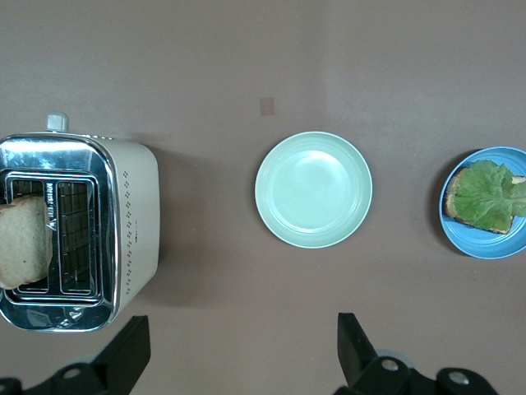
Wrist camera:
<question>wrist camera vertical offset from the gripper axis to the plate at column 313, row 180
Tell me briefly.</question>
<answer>Nudge it 6.3 cm up.</answer>
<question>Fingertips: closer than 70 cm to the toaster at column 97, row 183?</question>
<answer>yes</answer>
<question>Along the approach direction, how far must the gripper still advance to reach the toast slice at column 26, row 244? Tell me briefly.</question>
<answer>Looks like 21.1 cm.</answer>
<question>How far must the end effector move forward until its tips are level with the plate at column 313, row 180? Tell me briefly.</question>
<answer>The plate at column 313, row 180: 39.6 cm.</answer>
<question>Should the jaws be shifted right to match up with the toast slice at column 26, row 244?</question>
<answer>no</answer>
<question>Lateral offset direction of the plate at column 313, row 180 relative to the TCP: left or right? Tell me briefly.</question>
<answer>Right!</answer>
